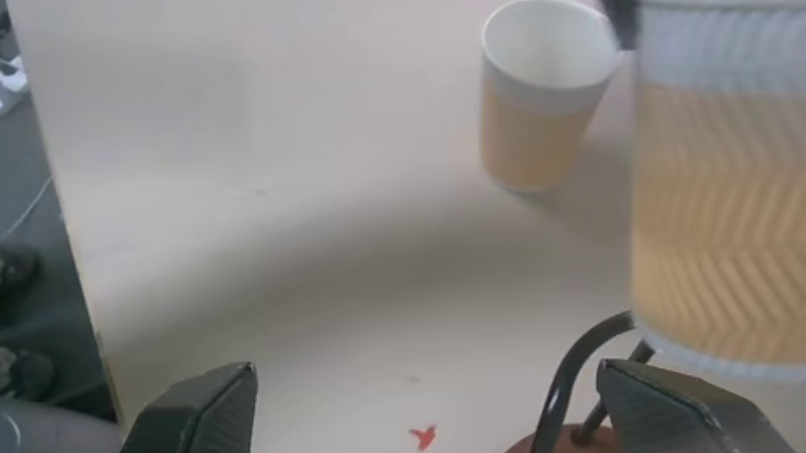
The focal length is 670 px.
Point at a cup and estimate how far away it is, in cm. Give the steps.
Pixel: (551, 51)
Edge pixels: (482, 94), (600, 94)
Apparent span = 600 - 482 = 118 px
Physical span ≈ 6.0 cm
Distance = focal length * physical span / apparent span = 670 * 6.0 / 118 = 34.1 cm
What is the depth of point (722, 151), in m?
0.14
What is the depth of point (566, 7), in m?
0.34
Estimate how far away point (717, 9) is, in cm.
12.5
